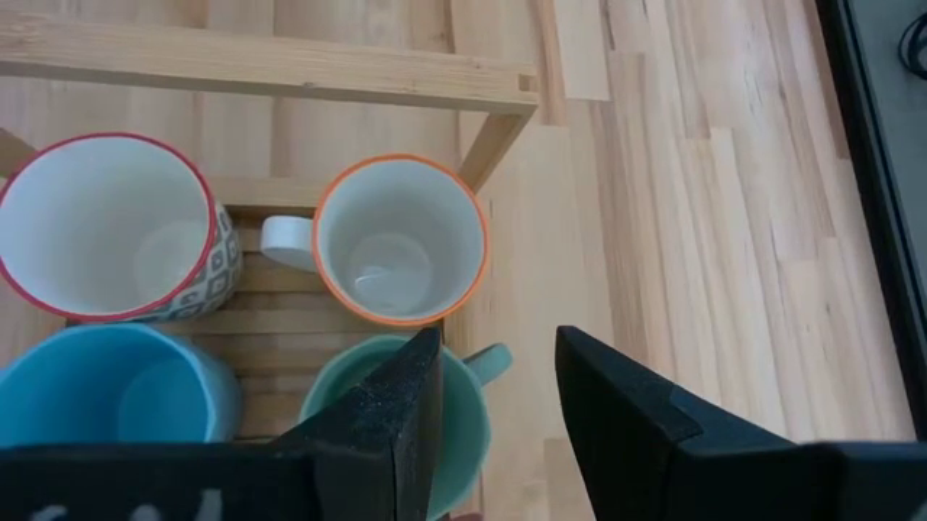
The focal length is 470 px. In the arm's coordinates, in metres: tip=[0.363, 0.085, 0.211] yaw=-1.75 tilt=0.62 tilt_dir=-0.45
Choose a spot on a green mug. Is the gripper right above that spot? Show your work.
Green mug: pixel (471, 371)
Where the gripper would land: (412, 365)
Error right in the picture ≈ 0.019 m
Error up in the picture ≈ -0.006 m
Picture right, in the arm's axes = (cos(yaw), sin(yaw)) = (cos(-1.75), sin(-1.75)) = (-0.178, -0.984)
Picture up, in the arm's axes = (-sin(yaw), cos(yaw)) = (0.984, -0.178)
Move = error right × picture right + error up × picture up = 0.019 × (-0.178, -0.984) + (-0.006) × (0.984, -0.178) = (-0.009, -0.018) m
Target = tip + move = (0.363, 0.085) + (-0.009, -0.018) = (0.354, 0.067) m
Length of the move = √((-0.009)² + (-0.018)²) = 0.02012 m
Lined up (within 0.02 m)? 0.02012 ≥ 0.02, so no
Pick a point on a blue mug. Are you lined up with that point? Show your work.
Blue mug: pixel (113, 384)
Where the gripper would land: (412, 365)
Error right in the picture ≈ -0.171 m
Error up in the picture ≈ -0.015 m
Picture right, in the arm's axes = (cos(yaw), sin(yaw)) = (cos(-1.75), sin(-1.75)) = (-0.178, -0.984)
Picture up, in the arm's axes = (-sin(yaw), cos(yaw)) = (0.984, -0.178)
Move = error right × picture right + error up × picture up = -0.171 × (-0.178, -0.984) + (-0.015) × (0.984, -0.178) = (0.016, 0.171) m
Target = tip + move = (0.363, 0.085) + (0.016, 0.171) = (0.379, 0.256) m
Length of the move = √(0.016² + 0.171²) = 0.172 m
Lined up (within 0.02 m)? 0.172 ≥ 0.02, so no
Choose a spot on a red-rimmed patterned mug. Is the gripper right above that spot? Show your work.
Red-rimmed patterned mug: pixel (120, 251)
Where the gripper would land: (412, 365)
Error right in the picture ≈ -0.175 m
Error up in the picture ≈ 0.061 m
Picture right, in the arm's axes = (cos(yaw), sin(yaw)) = (cos(-1.75), sin(-1.75)) = (-0.178, -0.984)
Picture up, in the arm's axes = (-sin(yaw), cos(yaw)) = (0.984, -0.178)
Move = error right × picture right + error up × picture up = -0.175 × (-0.178, -0.984) + 0.061 × (0.984, -0.178) = (0.091, 0.161) m
Target = tip + move = (0.363, 0.085) + (0.091, 0.161) = (0.454, 0.246) m
Length of the move = √(0.091² + 0.161²) = 0.185 m
Lined up (within 0.02 m)? 0.185 ≥ 0.02, so no
